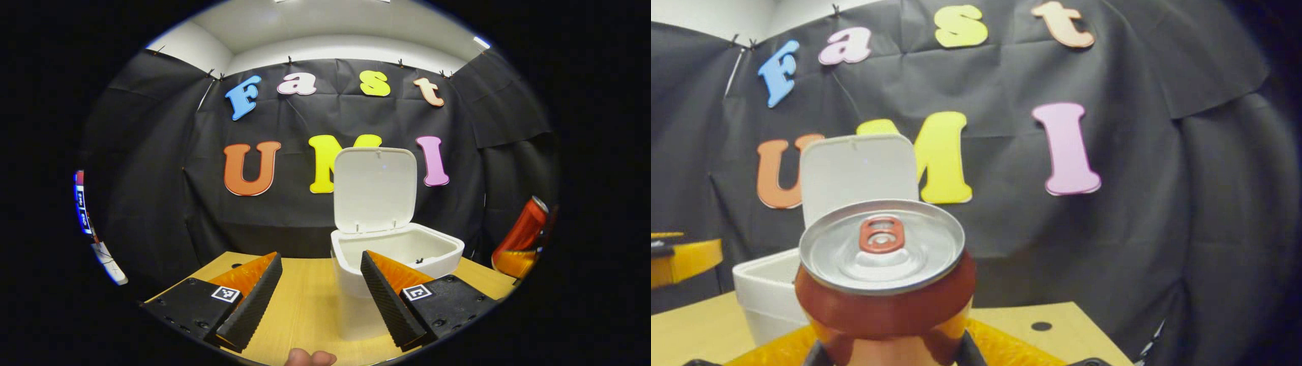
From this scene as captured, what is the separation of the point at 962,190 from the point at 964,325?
26.18 inches

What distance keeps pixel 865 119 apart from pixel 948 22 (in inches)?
20.87

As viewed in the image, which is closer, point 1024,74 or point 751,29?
point 1024,74

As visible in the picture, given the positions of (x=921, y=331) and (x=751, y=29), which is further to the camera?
(x=751, y=29)

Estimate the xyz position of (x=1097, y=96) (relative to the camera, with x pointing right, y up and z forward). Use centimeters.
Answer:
(38.6, 29.2, 72.0)

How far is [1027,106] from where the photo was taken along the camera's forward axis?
0.773 meters

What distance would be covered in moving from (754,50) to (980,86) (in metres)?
1.249

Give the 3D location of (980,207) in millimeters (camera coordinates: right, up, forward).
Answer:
(13, -76, 747)

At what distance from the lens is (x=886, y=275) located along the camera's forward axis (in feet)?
0.242

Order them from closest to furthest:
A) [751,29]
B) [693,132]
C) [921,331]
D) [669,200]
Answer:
[921,331], [669,200], [693,132], [751,29]

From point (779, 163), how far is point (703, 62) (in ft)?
2.739

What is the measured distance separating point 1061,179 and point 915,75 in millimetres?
586

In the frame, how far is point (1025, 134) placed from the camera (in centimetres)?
76.0

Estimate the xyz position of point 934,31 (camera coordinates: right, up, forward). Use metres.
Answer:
(-0.107, 0.632, 0.836)

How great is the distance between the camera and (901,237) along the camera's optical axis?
0.291 feet

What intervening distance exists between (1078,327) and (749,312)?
2.194ft

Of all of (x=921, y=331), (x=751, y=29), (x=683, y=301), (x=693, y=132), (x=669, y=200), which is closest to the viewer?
(x=921, y=331)

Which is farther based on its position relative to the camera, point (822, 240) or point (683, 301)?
point (683, 301)

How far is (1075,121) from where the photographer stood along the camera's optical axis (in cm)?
72.9

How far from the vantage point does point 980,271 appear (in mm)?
720

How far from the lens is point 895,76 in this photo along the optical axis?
32.43 inches

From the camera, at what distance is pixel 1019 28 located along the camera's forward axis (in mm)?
805

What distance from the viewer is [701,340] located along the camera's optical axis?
0.245 meters
